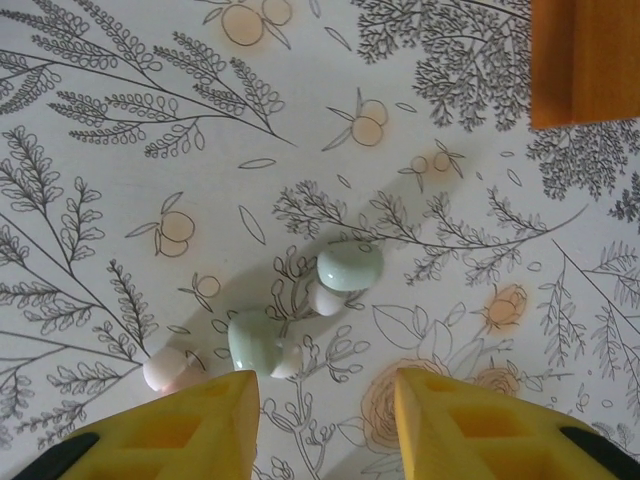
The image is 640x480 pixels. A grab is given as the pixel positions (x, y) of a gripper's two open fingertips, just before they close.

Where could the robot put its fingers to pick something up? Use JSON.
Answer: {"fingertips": [[345, 315], [354, 211]]}

